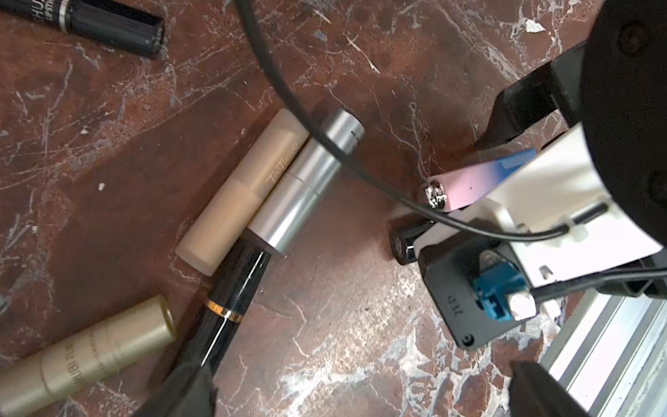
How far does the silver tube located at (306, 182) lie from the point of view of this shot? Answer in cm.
20.5

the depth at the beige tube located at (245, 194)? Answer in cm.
20.1

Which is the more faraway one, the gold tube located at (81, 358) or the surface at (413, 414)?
surface at (413, 414)

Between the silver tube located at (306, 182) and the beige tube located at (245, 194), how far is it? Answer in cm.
3.0

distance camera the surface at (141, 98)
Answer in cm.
20.5

